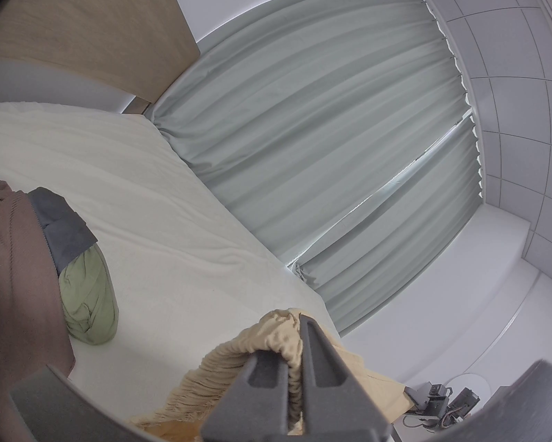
Need to know if the spot at pixel 384,175 is further from the camera than the spot at pixel 293,335. (yes/no) -> Yes.
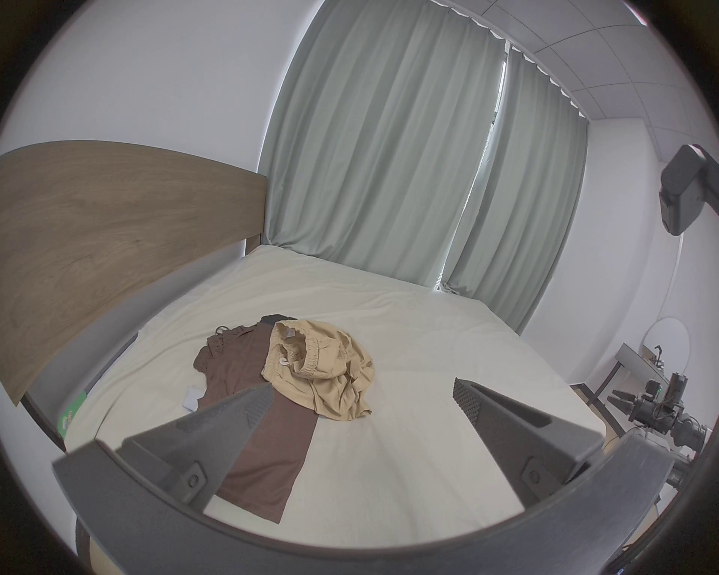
Need to know if the spot at pixel 386,214 is further from the camera than the spot at pixel 472,331. (yes/no) -> Yes.
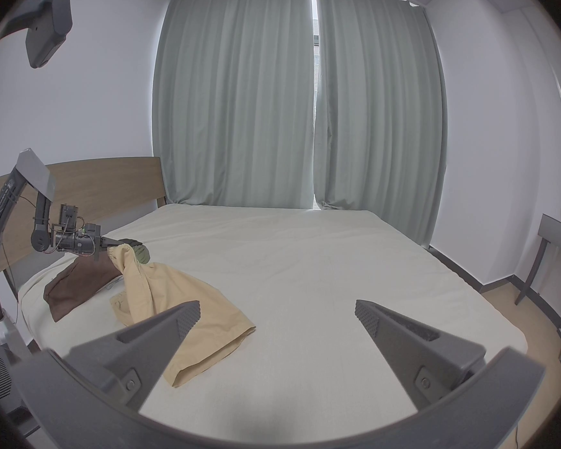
Need to know if the spot at pixel 346,215 is further from the camera than the spot at pixel 366,238. (yes/no) -> Yes.
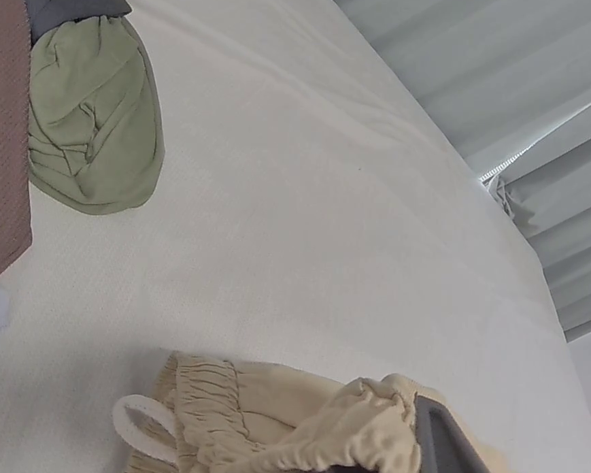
Need to know if the spot at pixel 468,261 is further from the camera than the spot at pixel 207,340. (yes/no) -> Yes.
